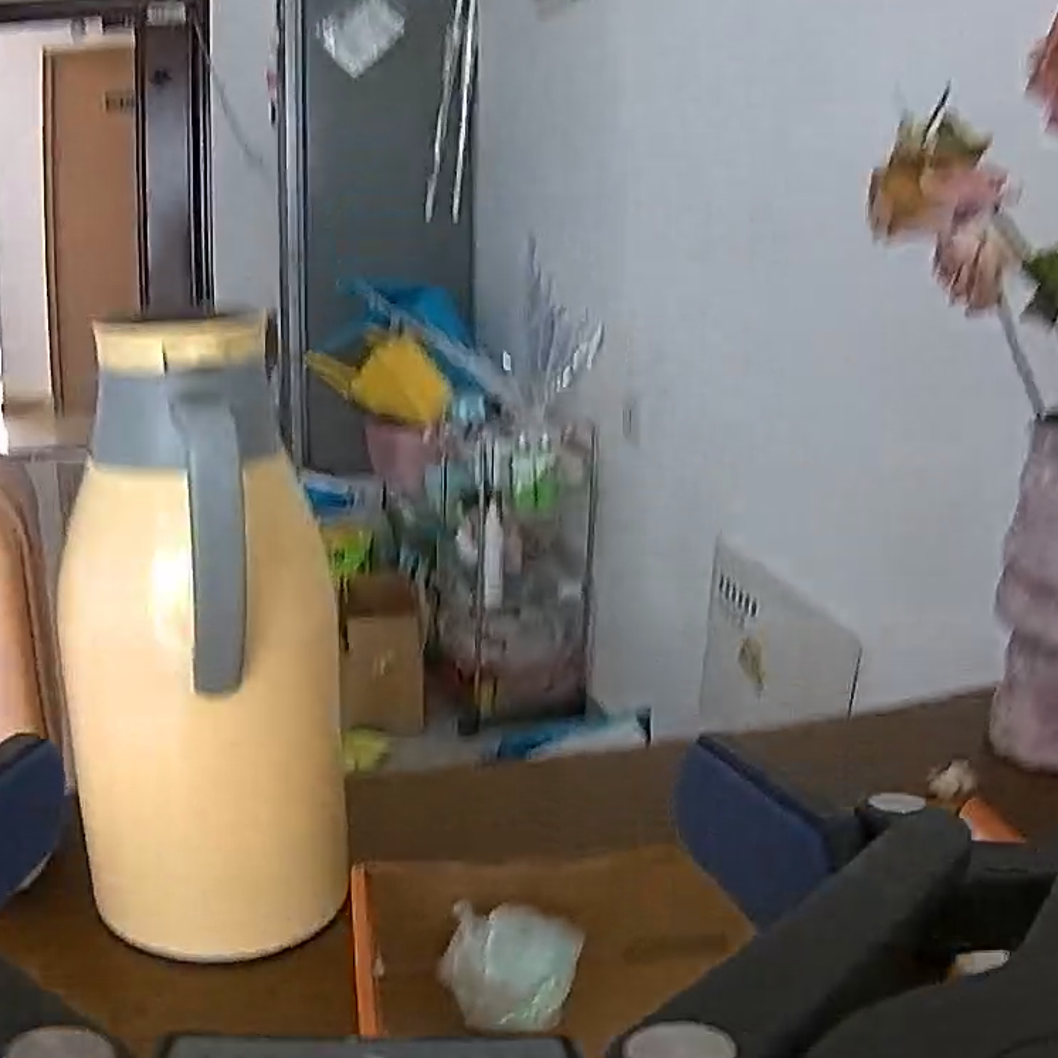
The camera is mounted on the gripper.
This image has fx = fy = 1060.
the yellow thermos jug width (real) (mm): 128
